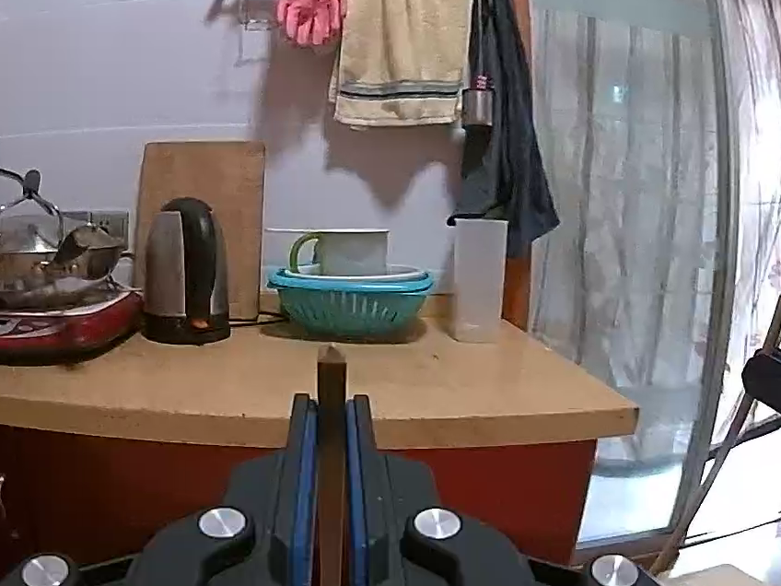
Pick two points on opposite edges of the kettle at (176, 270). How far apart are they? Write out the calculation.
Actual size ~ 13.7 cm
Edge pixels: (145, 270), (227, 270)
Size in the image = 227 - 145 = 82 px
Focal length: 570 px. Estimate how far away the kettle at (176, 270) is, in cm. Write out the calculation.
Distance from the camera = focal length * actual size / size in the image = 570 * 13.7 / 82 = 95.2 cm
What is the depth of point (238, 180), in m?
1.12
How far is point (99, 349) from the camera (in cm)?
82.8
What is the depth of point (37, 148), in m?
1.12
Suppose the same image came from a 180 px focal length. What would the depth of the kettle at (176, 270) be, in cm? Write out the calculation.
Distance from the camera = focal length * actual size / size in the image = 180 * 13.7 / 82 = 30.1 cm
